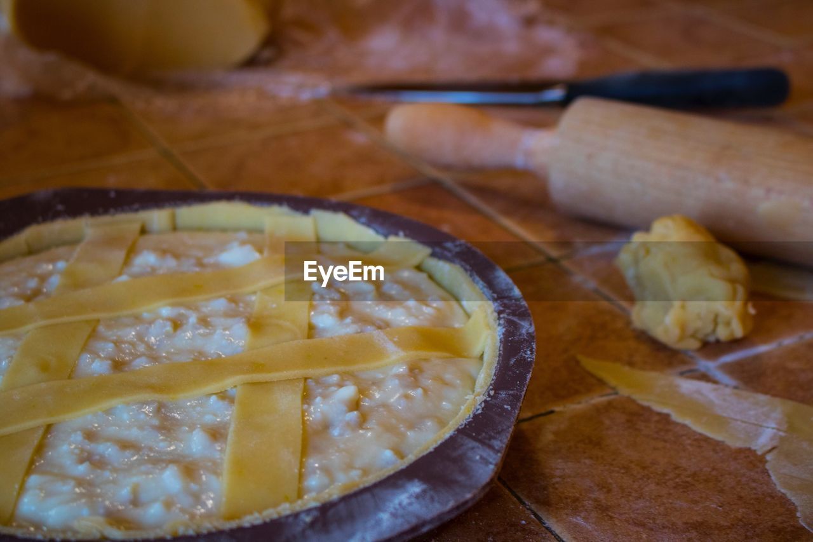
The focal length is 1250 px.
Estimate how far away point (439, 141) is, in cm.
63.2
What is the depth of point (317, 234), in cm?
52.5
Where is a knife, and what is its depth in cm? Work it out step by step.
Pixel: (603, 87)
Endpoints: (336, 93), (787, 87)
Size in pixels = √((787 − 336)² + (93 − 87)²) = 451 px
Real size ≈ 25.2 cm
Distance from the camera = focal length × real size ÷ size in pixels = 1250 × 25.2 ÷ 451 = 69.8 cm
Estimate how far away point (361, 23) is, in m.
0.87
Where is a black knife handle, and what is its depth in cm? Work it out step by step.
Pixel: (690, 89)
Endpoints: (566, 89), (789, 87)
Size in pixels = √((789 − 566)² + (89 − 87)²) = 223 px
Real size ≈ 12.4 cm
Distance from the camera = focal length × real size ÷ size in pixels = 1250 × 12.4 ÷ 223 = 69.5 cm
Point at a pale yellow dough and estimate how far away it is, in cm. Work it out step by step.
Pixel: (685, 284)
Endpoints: (636, 232), (737, 337)
Size in pixels = √((737 − 636)² + (337 − 232)²) = 146 px
Real size ≈ 6.2 cm
Distance from the camera = focal length × real size ÷ size in pixels = 1250 × 6.2 ÷ 146 = 53.1 cm
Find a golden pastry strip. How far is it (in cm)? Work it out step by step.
Pixel: (268, 402)
Endpoints: (254, 512), (293, 216)
Size in pixels = √((293 − 254)² + (512 − 216)²) = 299 px
Real size ≈ 10.5 cm
Distance from the camera = focal length × real size ÷ size in pixels = 1250 × 10.5 ÷ 299 = 43.9 cm
